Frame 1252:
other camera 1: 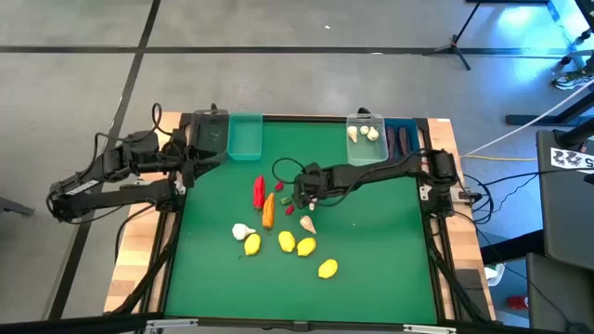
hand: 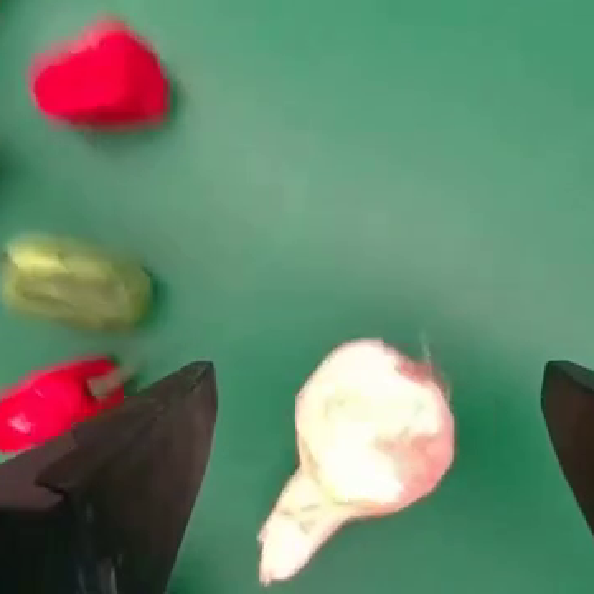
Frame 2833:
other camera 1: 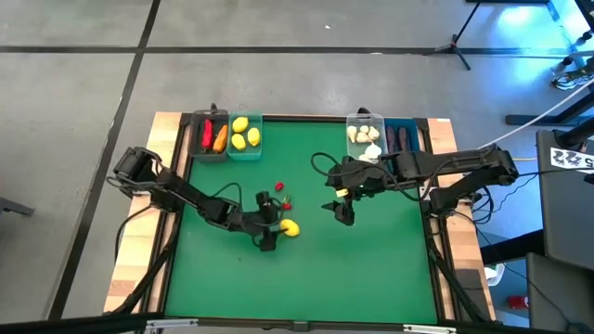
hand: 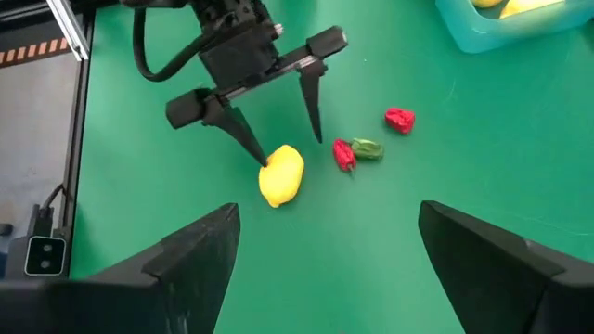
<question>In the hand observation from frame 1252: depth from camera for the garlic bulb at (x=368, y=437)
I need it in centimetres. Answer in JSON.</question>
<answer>{"answer_cm": 11.8}</answer>
